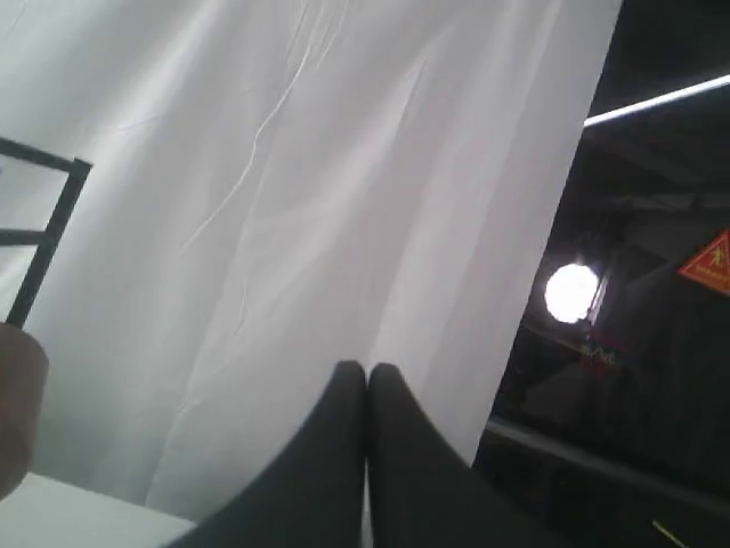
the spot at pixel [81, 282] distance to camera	66 cm
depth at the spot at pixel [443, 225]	72 cm
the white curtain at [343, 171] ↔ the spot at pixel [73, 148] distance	31 cm
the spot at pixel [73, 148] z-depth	65 cm
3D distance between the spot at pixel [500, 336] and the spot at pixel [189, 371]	39 cm
